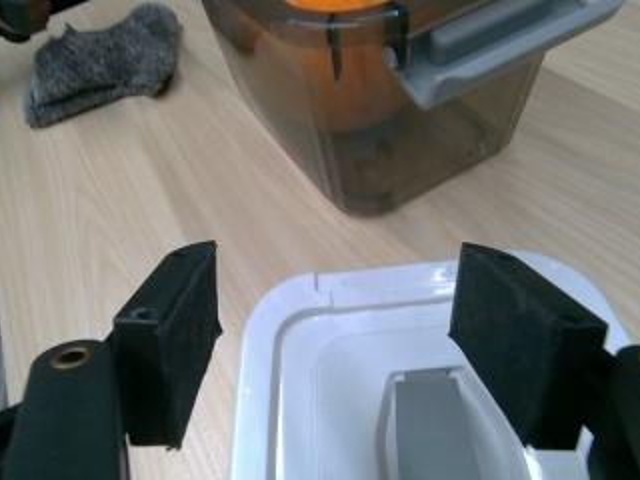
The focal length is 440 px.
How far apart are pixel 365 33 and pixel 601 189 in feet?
0.595

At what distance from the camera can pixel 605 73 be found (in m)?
0.314

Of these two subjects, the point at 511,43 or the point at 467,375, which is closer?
the point at 511,43

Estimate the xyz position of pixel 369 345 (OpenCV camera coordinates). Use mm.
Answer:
(22, 48, 199)

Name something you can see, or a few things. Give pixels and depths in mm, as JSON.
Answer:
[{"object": "grey handle", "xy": [429, 421], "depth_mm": 155}]

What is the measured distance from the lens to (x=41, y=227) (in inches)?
11.60

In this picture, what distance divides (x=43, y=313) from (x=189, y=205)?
11.0cm

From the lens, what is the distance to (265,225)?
268 millimetres

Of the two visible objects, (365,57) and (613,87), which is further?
(613,87)

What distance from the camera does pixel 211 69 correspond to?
1.289ft

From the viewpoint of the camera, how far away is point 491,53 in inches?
6.49

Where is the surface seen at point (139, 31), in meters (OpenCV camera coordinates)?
(-0.175, -0.202, 0.409)

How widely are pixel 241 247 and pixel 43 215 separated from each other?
0.160 m

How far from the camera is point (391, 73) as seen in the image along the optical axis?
0.171 m

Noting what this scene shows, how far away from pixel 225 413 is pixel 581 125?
0.903 ft

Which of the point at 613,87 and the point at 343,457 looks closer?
the point at 343,457

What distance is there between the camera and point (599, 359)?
0.070m

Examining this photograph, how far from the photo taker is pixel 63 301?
253 millimetres
